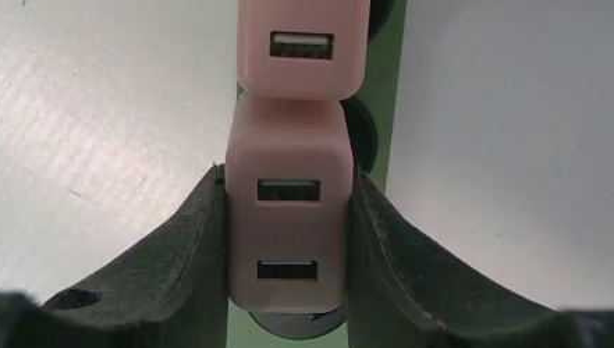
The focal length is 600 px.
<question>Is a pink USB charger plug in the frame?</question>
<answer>yes</answer>
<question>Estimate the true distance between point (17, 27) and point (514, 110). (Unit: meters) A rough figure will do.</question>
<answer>0.16 m</answer>
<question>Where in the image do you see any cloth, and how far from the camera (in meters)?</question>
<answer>No cloth in view, so I can't say.</answer>
